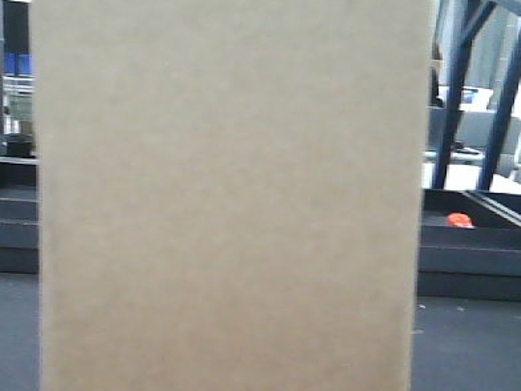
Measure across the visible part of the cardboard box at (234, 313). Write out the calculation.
True size ~ 5.2 cm
Endpoints: (40, 313), (414, 313)
Size in pixels = 414 - 40 = 374 px
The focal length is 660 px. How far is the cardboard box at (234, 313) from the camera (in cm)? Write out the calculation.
Distance from the camera = focal length * true size / size in pixels = 660 * 5.2 / 374 = 9.2 cm
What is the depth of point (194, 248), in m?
0.090
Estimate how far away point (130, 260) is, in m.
0.090
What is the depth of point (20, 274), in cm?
103.3
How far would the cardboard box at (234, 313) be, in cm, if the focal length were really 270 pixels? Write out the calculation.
Distance from the camera = focal length * true size / size in pixels = 270 * 5.2 / 374 = 3.8 cm
